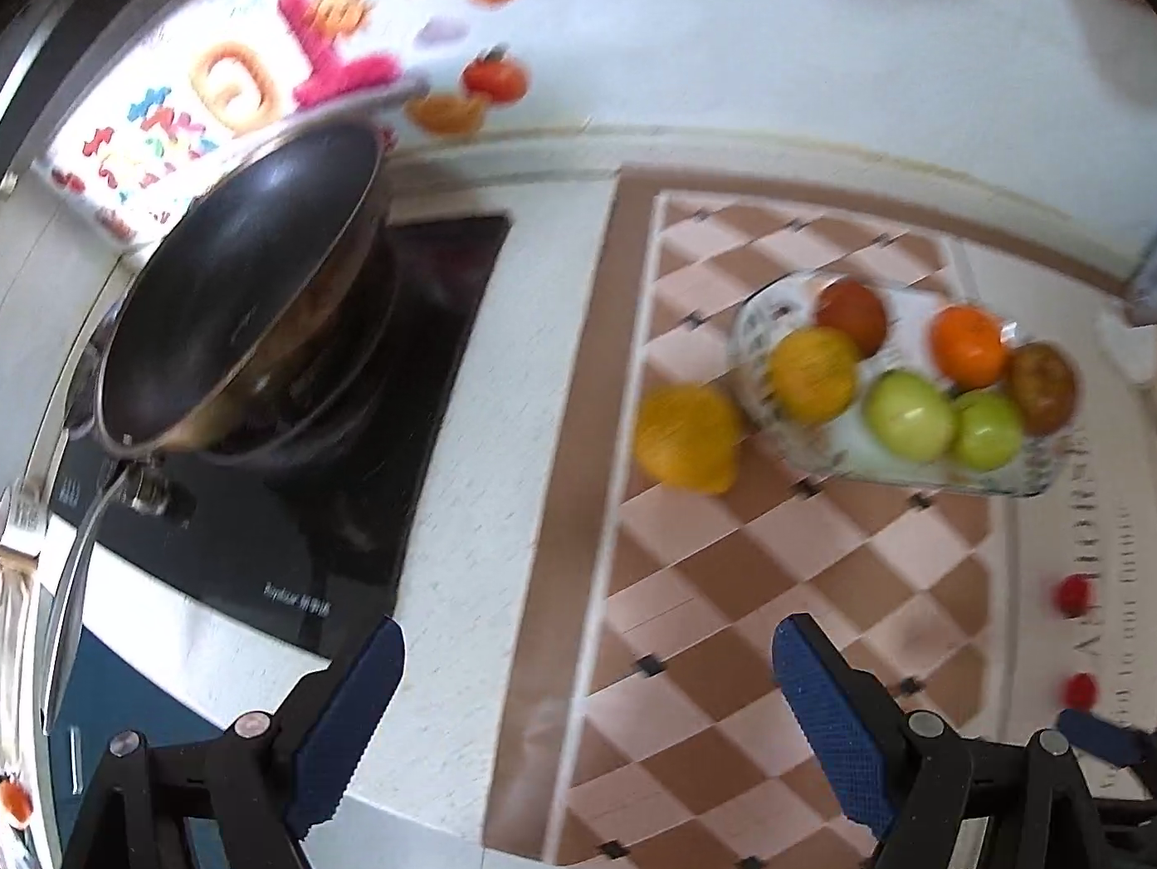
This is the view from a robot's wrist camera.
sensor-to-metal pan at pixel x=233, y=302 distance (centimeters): 36.9
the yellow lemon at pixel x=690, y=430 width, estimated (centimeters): 5.7
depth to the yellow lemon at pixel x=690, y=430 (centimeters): 27.0
